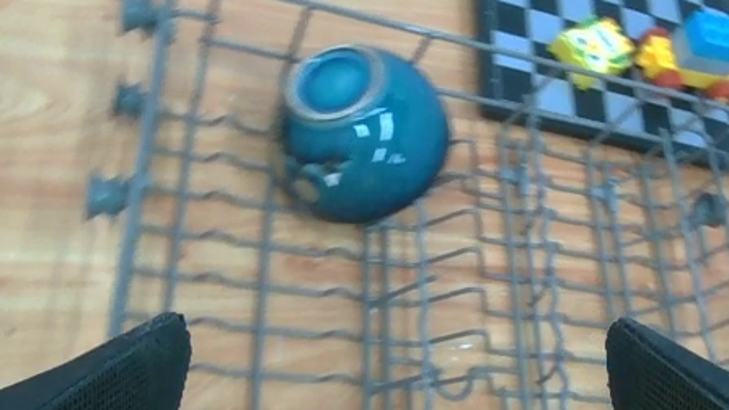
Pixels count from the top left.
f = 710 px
What advance is still needed to bring the fingertips level with the dark teal bowl at (362, 118)? No need to be exact. -> Roughly 24 centimeters ahead of the tips.
Tell me whether the dark teal bowl at (362, 118) sits left of the fingers. Return a boolean. -> True
